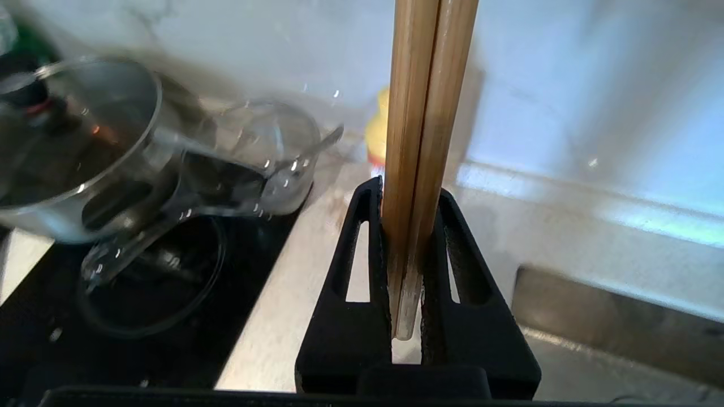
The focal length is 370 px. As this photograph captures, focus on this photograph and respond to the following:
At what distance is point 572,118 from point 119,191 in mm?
497

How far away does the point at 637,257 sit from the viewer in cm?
42.7

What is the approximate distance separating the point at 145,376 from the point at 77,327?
118 millimetres

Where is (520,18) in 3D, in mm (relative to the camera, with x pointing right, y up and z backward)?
(138, 170, -324)

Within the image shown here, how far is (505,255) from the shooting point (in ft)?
1.452

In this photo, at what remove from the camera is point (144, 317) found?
1.429 ft

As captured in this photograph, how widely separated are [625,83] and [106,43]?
0.680 m

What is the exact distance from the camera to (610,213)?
45.4cm

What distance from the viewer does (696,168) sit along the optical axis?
0.379 meters

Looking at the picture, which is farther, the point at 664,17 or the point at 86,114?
the point at 86,114

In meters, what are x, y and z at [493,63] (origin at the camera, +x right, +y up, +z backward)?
(0.129, 0.148, -0.368)

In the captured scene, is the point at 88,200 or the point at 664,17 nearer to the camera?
the point at 664,17

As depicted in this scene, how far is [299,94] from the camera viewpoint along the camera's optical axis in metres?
0.484

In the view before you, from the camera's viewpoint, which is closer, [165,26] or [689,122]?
[689,122]

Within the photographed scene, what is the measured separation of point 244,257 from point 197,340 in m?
0.108

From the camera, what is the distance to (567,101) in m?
0.372

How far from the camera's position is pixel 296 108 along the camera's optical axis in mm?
500
